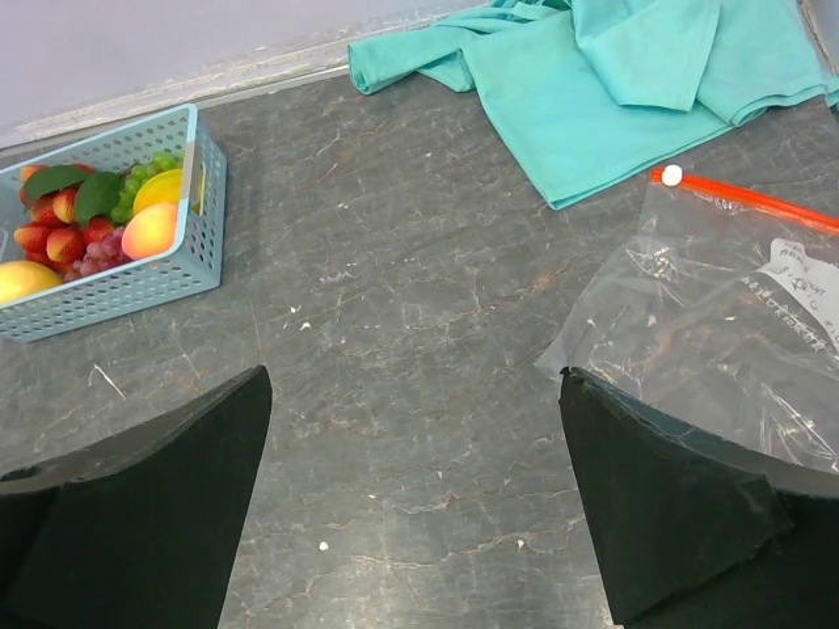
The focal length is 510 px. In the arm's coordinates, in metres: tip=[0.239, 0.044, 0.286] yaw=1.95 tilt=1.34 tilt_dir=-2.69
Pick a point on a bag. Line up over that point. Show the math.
Bag: pixel (709, 317)
Where the gripper would land: (516, 487)
Error right in the picture: about 0.165 m
Error up in the picture: about 0.125 m
Picture right, in the arm's axes = (cos(yaw), sin(yaw)) = (cos(1.95), sin(1.95)) = (-0.370, 0.929)
Picture up, in the arm's axes = (-sin(yaw), cos(yaw)) = (-0.929, -0.370)
Move = error right * picture right + error up * picture up = 0.165 * (-0.370, 0.929) + 0.125 * (-0.929, -0.370) = (-0.177, 0.107) m
Goal = tip + move = (0.239, 0.044) + (-0.177, 0.107) = (0.062, 0.151) m
Distance to move = sqrt((-0.177)^2 + 0.107^2) = 0.207 m
Lined up before moving (within 0.02 m)? 0.207 >= 0.02, so no
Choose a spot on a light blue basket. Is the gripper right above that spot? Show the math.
Light blue basket: pixel (185, 271)
Where the gripper would land: (516, 487)
Error right in the picture: about -0.306 m
Error up in the picture: about 0.211 m
Picture right, in the arm's axes = (cos(yaw), sin(yaw)) = (cos(1.95), sin(1.95)) = (-0.370, 0.929)
Picture up, in the arm's axes = (-sin(yaw), cos(yaw)) = (-0.929, -0.370)
Move = error right * picture right + error up * picture up = -0.306 * (-0.370, 0.929) + 0.211 * (-0.929, -0.370) = (-0.083, -0.362) m
Goal = tip + move = (0.239, 0.044) + (-0.083, -0.362) = (0.156, -0.318) m
Distance to move = sqrt((-0.083)^2 + (-0.362)^2) = 0.371 m
Lined up (within 0.02 m)? 0.371 >= 0.02, so no
